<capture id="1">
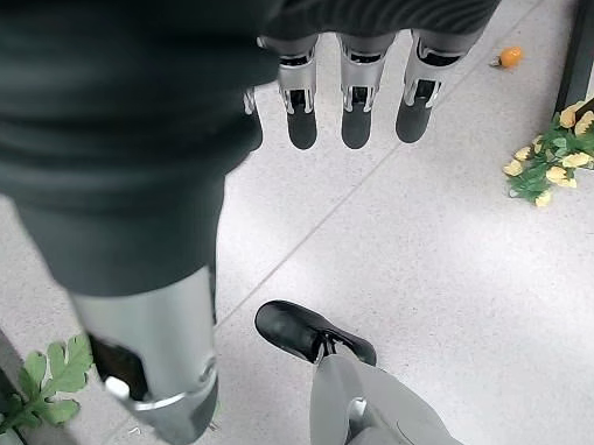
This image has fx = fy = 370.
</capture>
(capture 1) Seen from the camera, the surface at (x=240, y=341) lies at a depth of 57.2 cm.
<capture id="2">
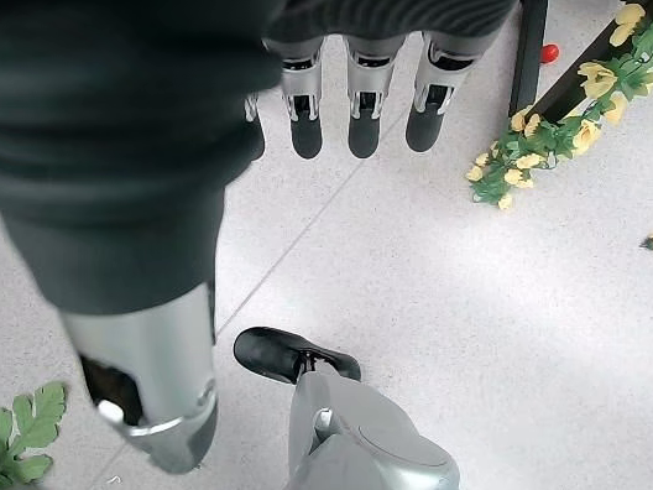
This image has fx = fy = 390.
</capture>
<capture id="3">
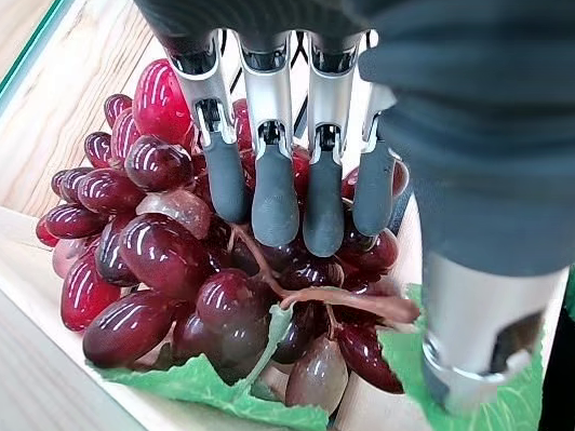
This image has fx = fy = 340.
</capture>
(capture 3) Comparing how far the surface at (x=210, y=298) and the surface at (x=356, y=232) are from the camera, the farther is the surface at (x=356, y=232).
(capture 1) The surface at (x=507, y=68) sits 60.0 cm from the camera.
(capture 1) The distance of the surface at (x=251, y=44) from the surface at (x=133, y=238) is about 3.8 cm.
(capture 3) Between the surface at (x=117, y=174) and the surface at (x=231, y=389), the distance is 9.5 cm.
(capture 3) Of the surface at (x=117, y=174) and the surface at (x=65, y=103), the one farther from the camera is the surface at (x=65, y=103).
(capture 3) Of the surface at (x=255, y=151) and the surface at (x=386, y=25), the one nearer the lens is the surface at (x=386, y=25).
